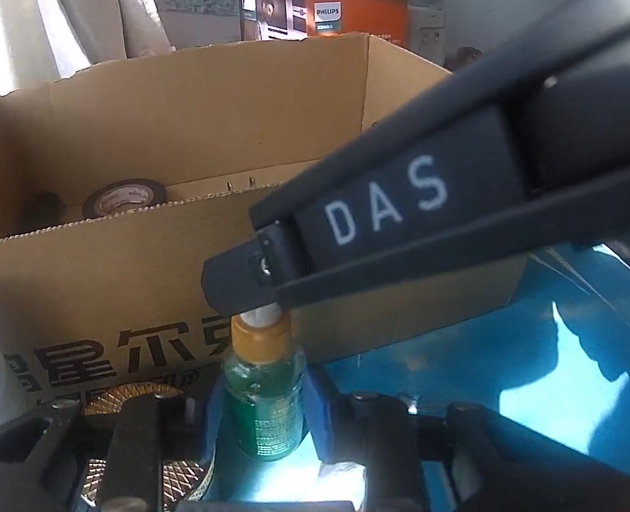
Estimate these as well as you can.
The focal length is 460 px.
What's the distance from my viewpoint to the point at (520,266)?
The camera is 10 in from the point at (520,266).
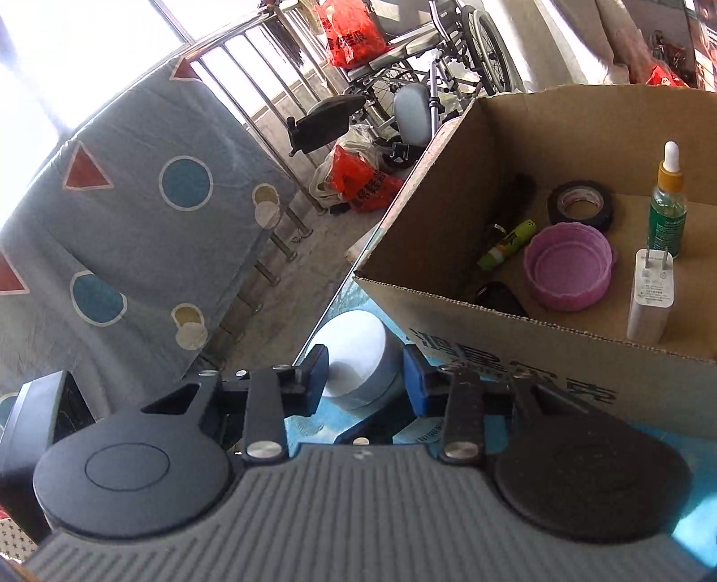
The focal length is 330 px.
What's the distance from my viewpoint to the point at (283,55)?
The camera is 58 in from the point at (283,55).
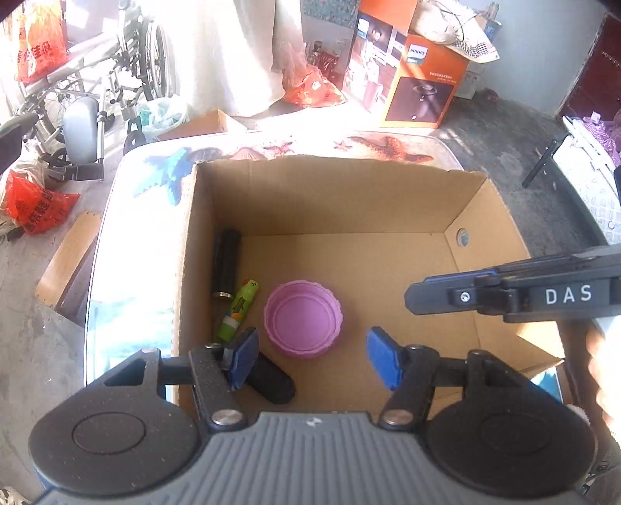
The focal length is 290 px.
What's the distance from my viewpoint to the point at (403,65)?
The camera is 40 in from the point at (403,65).
